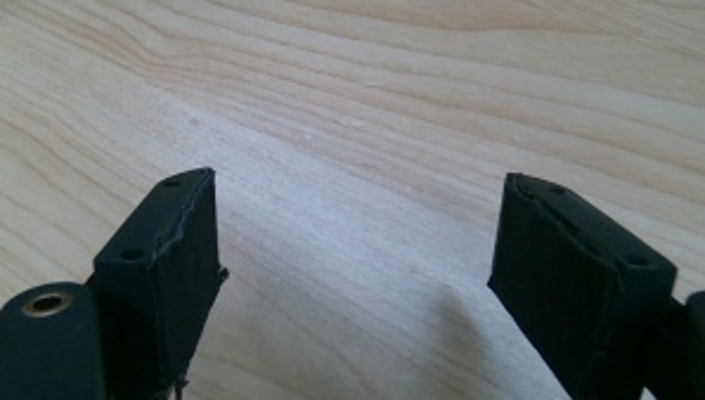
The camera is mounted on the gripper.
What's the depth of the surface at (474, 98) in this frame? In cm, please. 15.0 cm
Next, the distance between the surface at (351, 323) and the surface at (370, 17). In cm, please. 9.9 cm
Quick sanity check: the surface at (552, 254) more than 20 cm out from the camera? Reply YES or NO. NO
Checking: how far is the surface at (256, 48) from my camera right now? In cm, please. 15.6 cm
